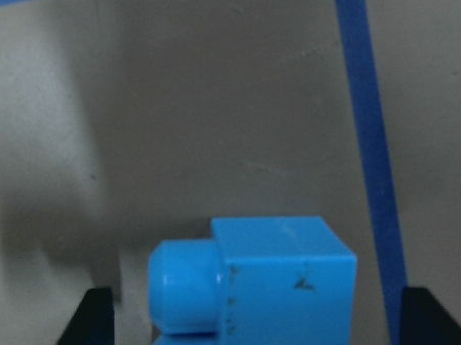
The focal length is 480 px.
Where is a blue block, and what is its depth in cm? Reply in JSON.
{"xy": [256, 297], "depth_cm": 13.2}
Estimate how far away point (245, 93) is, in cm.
15.4
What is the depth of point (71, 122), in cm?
14.7
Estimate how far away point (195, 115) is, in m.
0.153
